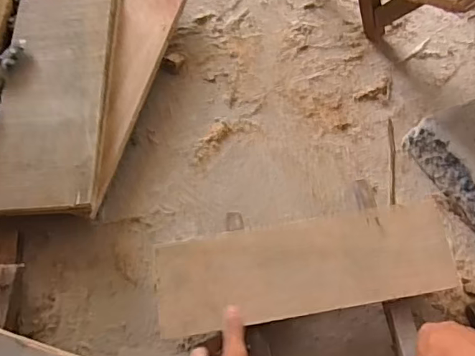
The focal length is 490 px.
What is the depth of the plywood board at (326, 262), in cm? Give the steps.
Opposite edges: (157, 294), (449, 241)
Real span ≈ 35.3 cm
Span in pixels = √((449 - 157)² + (294 - 241)²) = 297 px
Depth = focal length · real span / span in pixels = 490 · 35.3 / 297 = 58.2 cm
